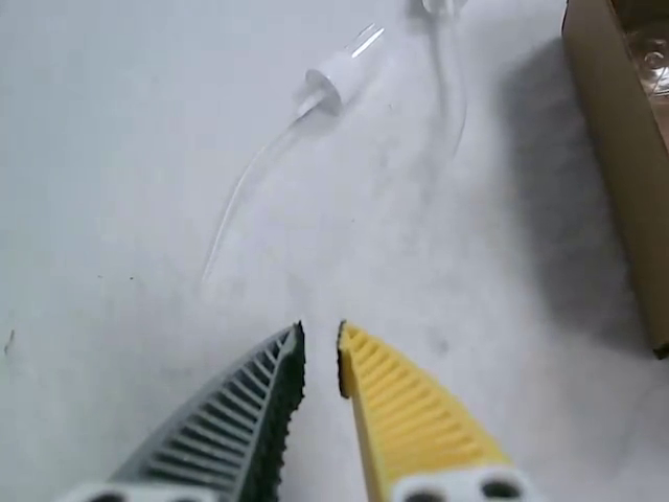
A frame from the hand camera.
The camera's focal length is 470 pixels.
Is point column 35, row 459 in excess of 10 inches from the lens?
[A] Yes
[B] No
B
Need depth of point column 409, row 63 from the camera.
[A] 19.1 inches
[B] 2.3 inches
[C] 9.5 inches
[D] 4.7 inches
C
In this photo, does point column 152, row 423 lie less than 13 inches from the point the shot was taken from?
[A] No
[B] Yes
B
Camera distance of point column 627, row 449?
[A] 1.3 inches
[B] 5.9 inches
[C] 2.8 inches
B
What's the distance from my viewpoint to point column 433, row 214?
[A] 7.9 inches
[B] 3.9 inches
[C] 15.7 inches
A
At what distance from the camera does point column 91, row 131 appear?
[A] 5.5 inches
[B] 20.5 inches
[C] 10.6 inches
C
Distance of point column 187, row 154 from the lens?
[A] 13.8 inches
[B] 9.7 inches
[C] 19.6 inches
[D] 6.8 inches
B
